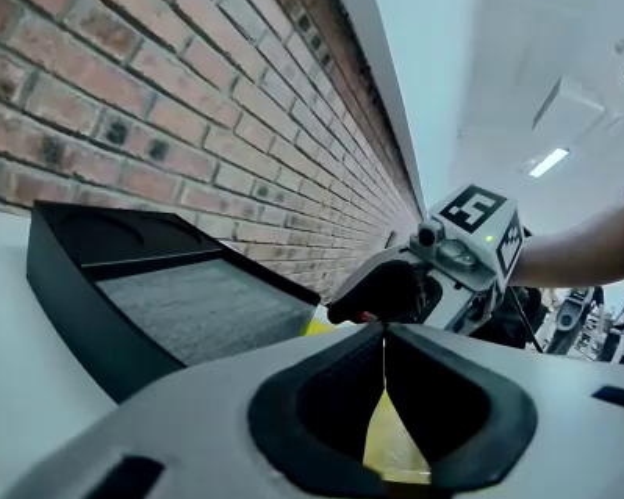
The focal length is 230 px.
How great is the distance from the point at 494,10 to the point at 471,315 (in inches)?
101.81

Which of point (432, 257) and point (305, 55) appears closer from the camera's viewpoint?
point (432, 257)

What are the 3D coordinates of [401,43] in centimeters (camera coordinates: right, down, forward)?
(23.2, -62.1, 51.1)

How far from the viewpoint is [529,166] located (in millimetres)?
2642

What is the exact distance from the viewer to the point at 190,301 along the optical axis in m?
0.210

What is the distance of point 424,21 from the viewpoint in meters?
0.533

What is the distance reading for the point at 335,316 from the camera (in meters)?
0.230

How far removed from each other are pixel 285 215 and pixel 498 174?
4.329 meters

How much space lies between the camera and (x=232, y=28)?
33.6 cm

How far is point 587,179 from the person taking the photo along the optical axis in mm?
2067

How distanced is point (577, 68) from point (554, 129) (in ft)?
2.409

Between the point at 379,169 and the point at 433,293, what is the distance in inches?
45.65

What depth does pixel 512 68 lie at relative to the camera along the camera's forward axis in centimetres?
141.3

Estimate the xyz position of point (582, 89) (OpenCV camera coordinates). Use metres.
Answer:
(2.380, -1.410, 0.912)

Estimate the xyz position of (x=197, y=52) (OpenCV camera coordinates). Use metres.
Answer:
(-0.221, -0.321, 0.326)

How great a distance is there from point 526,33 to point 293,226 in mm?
2609

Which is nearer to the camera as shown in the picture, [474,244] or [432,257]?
[474,244]

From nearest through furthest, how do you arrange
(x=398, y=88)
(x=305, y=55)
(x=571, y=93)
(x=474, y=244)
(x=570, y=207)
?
(x=474, y=244)
(x=305, y=55)
(x=398, y=88)
(x=571, y=93)
(x=570, y=207)

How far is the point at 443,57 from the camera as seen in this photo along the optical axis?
840 mm

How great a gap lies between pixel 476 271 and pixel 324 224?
0.829 meters

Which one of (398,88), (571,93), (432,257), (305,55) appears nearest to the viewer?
(432,257)

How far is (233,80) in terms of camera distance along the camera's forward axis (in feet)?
1.332

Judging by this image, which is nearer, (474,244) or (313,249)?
(474,244)
